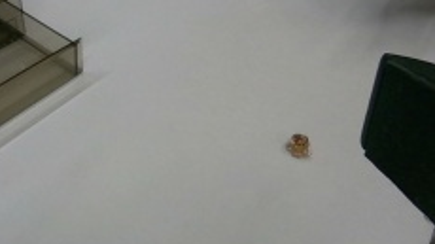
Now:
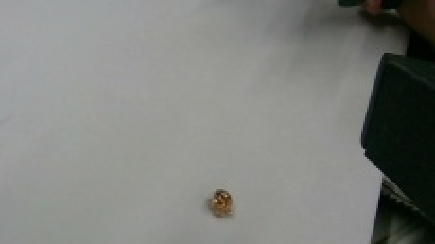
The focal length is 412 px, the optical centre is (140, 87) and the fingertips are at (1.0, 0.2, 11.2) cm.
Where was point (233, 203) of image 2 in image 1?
[311, 145]
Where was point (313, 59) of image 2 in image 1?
[392, 41]
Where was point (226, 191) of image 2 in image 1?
[304, 135]
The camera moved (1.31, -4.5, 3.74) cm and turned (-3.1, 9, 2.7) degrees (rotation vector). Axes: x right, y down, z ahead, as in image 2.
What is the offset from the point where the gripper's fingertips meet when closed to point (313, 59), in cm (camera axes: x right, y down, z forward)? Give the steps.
Match in image 1: (392, 41)
Lens distortion: small
With the camera's turn undone = (392, 41) rotated by (3.1, -9, -2.7) degrees = (309, 13)
Shift in y = 13 - 59 = -46 px
Pixels from centre = 13 - 87 = -74 px
Depth = (focal length * move down - pixels from centre * move ahead) / shift = (412 * (-4.5) - (-74) * 3.74) / (-46) = (-1854 - (-276.76)) / (-46) = -1577.24 / (-46) = 34.3 cm
Right of the camera = (x - centre x) * depth / focal length = (313 - 140) * 34.3 / 412 = 14.4 cm
Down from the camera = (y - centre y) * depth / focal length = (59 - 87) * 34.3 / 412 = -2.3 cm
Offset = (right, down, depth) - fingertips = (14.4, -2.3, 34.3) - (1.0, 0.2, 11.2) = (13.4, -2.5, 23.1) cm
Would the fingertips close on that exact spot? no
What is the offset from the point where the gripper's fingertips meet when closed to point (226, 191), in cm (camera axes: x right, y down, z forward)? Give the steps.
Match in image 1: (304, 135)
Lens distortion: small
With the camera's turn undone = (304, 135) rotated by (3.1, -9, -2.7) degrees = (234, 105)
Shift in y = 105 - 191 = -86 px
Pixels from centre = 105 - 87 = 18 px
Depth = (focal length * move down - pixels from centre * move ahead) / shift = (412 * (-4.5) - 18 * 3.74) / (-86) = (-1854 - 67.32) / (-86) = -1921.32 / (-86) = 22.3 cm
Right of the camera = (x - centre x) * depth / focal length = (226 - 140) * 22.3 / 412 = 4.7 cm
Down from the camera = (y - centre y) * depth / focal length = (191 - 87) * 22.3 / 412 = 5.6 cm
Offset = (right, down, depth) - fingertips = (4.7, 5.6, 22.3) - (1.0, 0.2, 11.2) = (3.7, 5.4, 11.1) cm
Would the fingertips close on that exact spot? no
